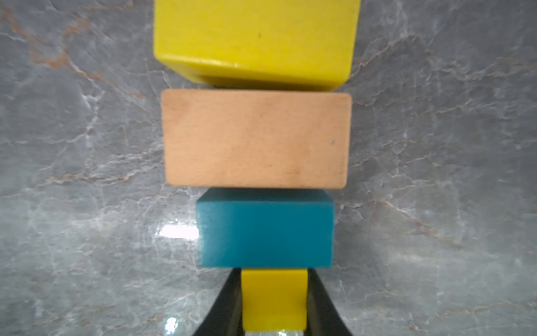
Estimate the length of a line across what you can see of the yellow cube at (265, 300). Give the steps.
Real span ≈ 2.5 cm
Endpoints: (242, 300), (306, 300)
Apparent span = 306 − 242 = 64 px
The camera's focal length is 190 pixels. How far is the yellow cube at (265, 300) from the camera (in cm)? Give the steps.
Depth = focal length × real span / apparent span = 190 × 2.5 / 64 = 7.4 cm
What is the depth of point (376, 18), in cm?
8.1
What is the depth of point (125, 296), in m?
0.098
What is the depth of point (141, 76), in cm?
8.3
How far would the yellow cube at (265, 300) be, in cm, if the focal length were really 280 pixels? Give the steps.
Depth = focal length × real span / apparent span = 280 × 2.5 / 64 = 10.9 cm
